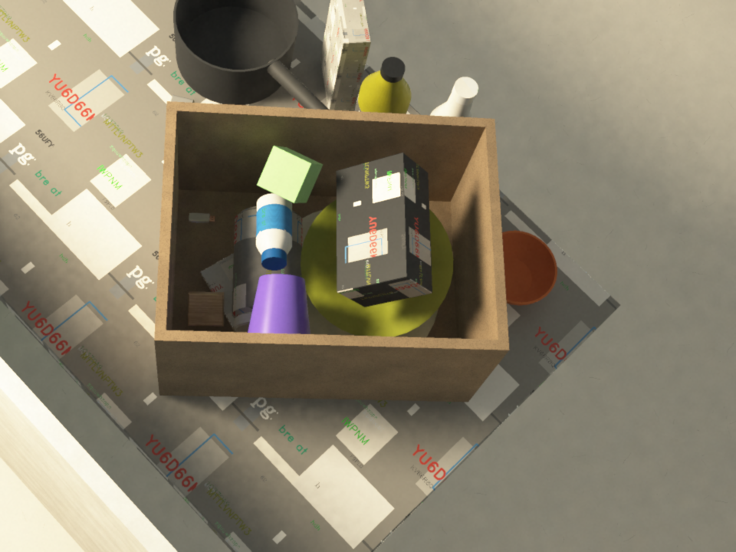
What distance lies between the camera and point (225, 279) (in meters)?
1.54

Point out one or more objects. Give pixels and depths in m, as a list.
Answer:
- plug (201, 218): 1.597 m
- box (344, 53): 1.552 m

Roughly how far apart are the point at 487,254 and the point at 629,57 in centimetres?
157.1

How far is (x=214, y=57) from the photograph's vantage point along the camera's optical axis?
5.573ft

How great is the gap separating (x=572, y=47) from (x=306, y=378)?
1.63 meters

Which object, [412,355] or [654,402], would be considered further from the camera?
[654,402]

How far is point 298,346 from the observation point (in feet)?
4.38

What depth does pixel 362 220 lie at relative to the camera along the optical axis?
141.9cm

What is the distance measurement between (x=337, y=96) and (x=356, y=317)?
1.130ft

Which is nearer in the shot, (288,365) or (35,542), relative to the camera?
(288,365)

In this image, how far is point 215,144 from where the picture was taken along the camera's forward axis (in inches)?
58.95

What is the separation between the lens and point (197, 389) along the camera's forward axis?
1.49m

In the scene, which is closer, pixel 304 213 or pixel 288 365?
pixel 288 365

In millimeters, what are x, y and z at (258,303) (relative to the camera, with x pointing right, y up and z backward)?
(-128, -32, -1392)

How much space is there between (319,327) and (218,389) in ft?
0.53

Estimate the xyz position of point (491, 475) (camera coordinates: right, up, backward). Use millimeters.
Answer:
(252, -406, -2421)

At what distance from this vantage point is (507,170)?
2.69m

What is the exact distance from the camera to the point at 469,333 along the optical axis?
4.973 ft
